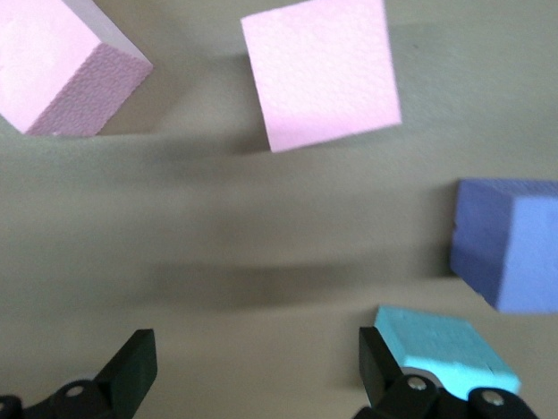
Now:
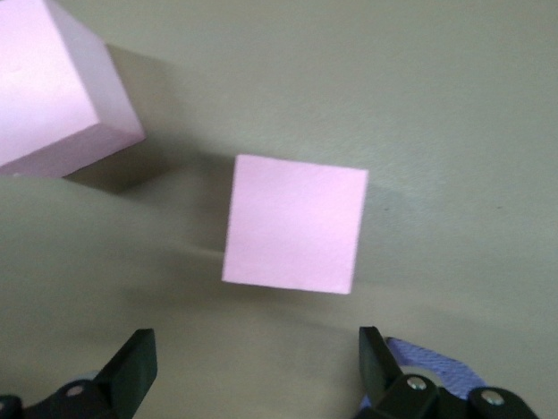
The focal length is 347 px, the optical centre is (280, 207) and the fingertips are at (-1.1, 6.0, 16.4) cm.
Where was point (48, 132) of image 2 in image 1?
[62, 69]
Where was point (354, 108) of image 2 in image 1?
out of view
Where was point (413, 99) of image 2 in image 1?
out of view
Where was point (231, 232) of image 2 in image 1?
[262, 101]
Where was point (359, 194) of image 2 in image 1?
[378, 13]
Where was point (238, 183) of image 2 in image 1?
[252, 48]
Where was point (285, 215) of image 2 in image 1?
[309, 64]
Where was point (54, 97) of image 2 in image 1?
[52, 32]
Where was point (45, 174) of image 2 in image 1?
[79, 130]
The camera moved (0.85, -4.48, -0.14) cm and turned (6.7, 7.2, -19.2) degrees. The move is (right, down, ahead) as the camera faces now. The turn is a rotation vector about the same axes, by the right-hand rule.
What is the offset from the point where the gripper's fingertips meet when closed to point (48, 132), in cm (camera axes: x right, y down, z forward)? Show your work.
Match in image 1: (62, 69)
Lens distortion: small
Without the rotation = (62, 69) rotated by (-6.7, -7.2, 19.2) degrees = (65, 33)
Parallax in y = 33 - 132 = -99 px
Pixels from centre = 33 - 207 = -174 px
Depth = (focal length * move down - pixels from centre * move ahead) / parallax = (347 * (-4.48) - (-174) * (-0.14)) / (-99) = (-1554.56 - 24.36) / (-99) = -1578.92 / (-99) = 15.9 cm
Right of the camera ≈ -10.8 cm
Down from the camera ≈ -3.5 cm
From the fingertips = (right, down, depth) - fingertips = (-10.8, -3.5, 15.9) - (-1.1, 6.0, 16.4) = (-9.7, -9.5, -0.5) cm
Between the fingers? no
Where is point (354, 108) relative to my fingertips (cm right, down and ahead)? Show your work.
Match in image 1: out of view, so can't triangulate
Estimated depth ≈ 21.6 cm
Right of the camera = (x - centre x) * depth / focal length = (354 - 280) * 21.6 / 347 = 4.6 cm
Down from the camera = (y - centre y) * depth / focal length = (108 - 207) * 21.6 / 347 = -6.2 cm
From the fingertips = (right, down, depth) - fingertips = (4.6, -6.2, 21.6) - (-1.1, 6.0, 16.4) = (5.7, -12.2, 5.2) cm
Between the fingers? no
